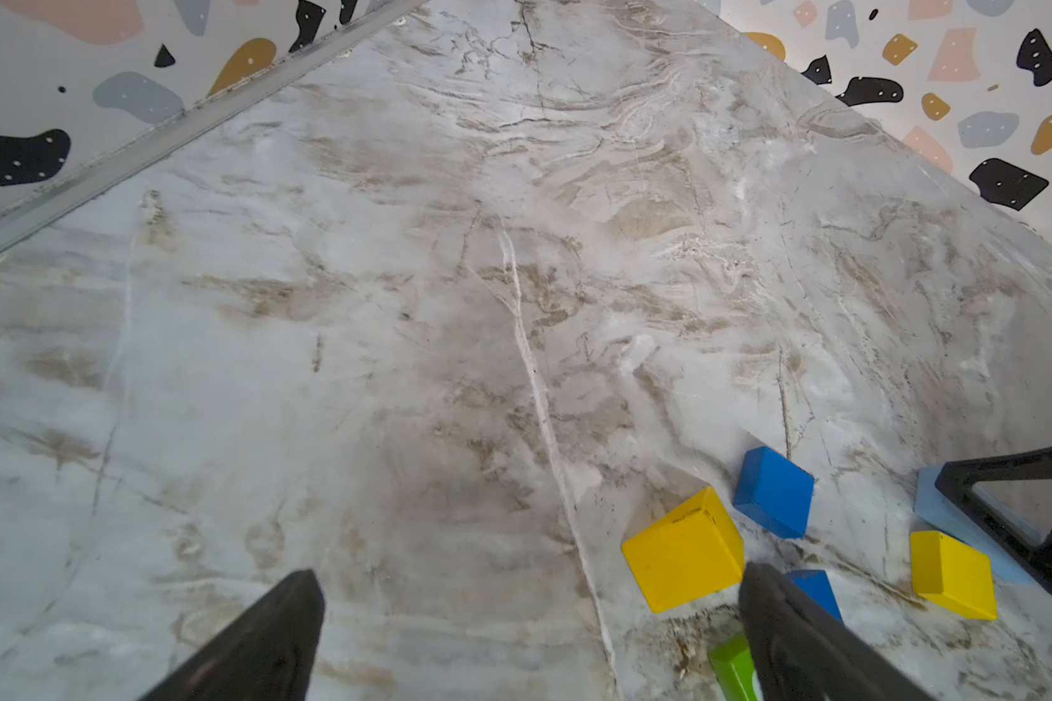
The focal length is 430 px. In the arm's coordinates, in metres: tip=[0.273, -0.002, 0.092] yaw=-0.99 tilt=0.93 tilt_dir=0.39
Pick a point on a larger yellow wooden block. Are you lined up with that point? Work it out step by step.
Larger yellow wooden block: pixel (681, 553)
Where the gripper would land if it went straight down: (477, 588)
Error right in the image: about 0.083 m
Error up in the image: about 0.011 m
Image right, in the arm's axes = (cos(yaw), sin(yaw)) = (cos(-0.99), sin(-0.99)) = (0.549, -0.836)
Image up, in the arm's axes = (-sin(yaw), cos(yaw)) = (0.836, 0.549)
Move = error right * image right + error up * image up = 0.083 * (0.549, -0.836) + 0.011 * (0.836, 0.549) = (0.055, -0.063) m
Target = tip + move = (0.273, -0.002) + (0.055, -0.063) = (0.328, -0.065) m
Distance to move = sqrt(0.055^2 + (-0.063)^2) = 0.084 m
Lined up (within 0.02 m)? 0.084 >= 0.02, so no
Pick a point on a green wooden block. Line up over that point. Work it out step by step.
Green wooden block: pixel (731, 672)
Where the gripper would land if it went straight down: (477, 588)
Error right in the image: about 0.102 m
Error up in the image: about -0.030 m
Image right, in the arm's axes = (cos(yaw), sin(yaw)) = (cos(-0.99), sin(-0.99)) = (0.549, -0.836)
Image up, in the arm's axes = (-sin(yaw), cos(yaw)) = (0.836, 0.549)
Move = error right * image right + error up * image up = 0.102 * (0.549, -0.836) + (-0.030) * (0.836, 0.549) = (0.031, -0.102) m
Target = tip + move = (0.273, -0.002) + (0.031, -0.102) = (0.304, -0.104) m
Distance to move = sqrt(0.031^2 + (-0.102)^2) = 0.107 m
Already lined up (within 0.02 m)? 0.107 >= 0.02, so no
